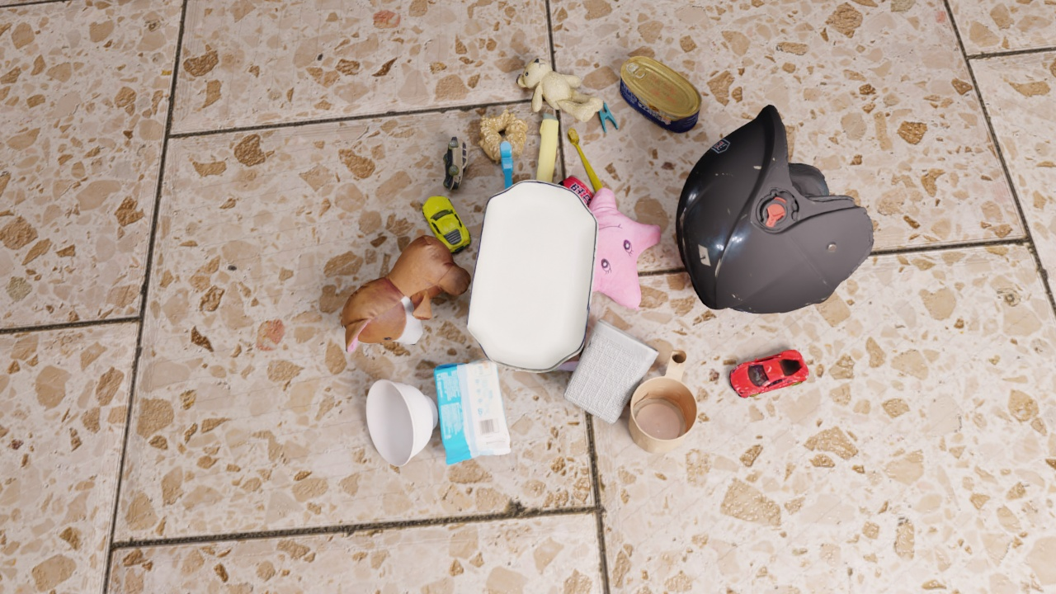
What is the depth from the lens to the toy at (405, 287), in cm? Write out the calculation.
Edges: (346, 351), (452, 258)
Actual size parallel to the image plane ≈ 20.3 cm
Apparent size = √((452 − 346)² + (351 − 258)²) = 141 px
Focal length ≈ 760 px
Distance from the camera = focal length × actual size / apparent size = 760 × 20.3 / 141 = 109.4 cm
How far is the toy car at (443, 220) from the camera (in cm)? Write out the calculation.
Edges: (429, 197), (461, 250)
Actual size parallel to the image plane ≈ 9.6 cm
Apparent size = √((461 − 429)² + (250 − 197)²) = 62 px
Distance from the camera = focal length × actual size / apparent size = 760 × 9.6 / 62 = 117.7 cm
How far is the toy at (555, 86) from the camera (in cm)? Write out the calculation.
Edges: (519, 75), (597, 112)
Actual size parallel to the image plane ≈ 14.0 cm
Apparent size = √((597 − 519)² + (112 − 75)²) = 86 px
Distance from the camera = focal length × actual size / apparent size = 760 × 14.0 / 86 = 123.7 cm
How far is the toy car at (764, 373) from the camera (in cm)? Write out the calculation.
Edges: (730, 384), (805, 362)
Actual size parallel to the image plane ≈ 10.7 cm
Apparent size = √((805 − 730)² + (384 − 362)²) = 78 px
Distance from the camera = focal length × actual size / apparent size = 760 × 10.7 / 78 = 104.3 cm
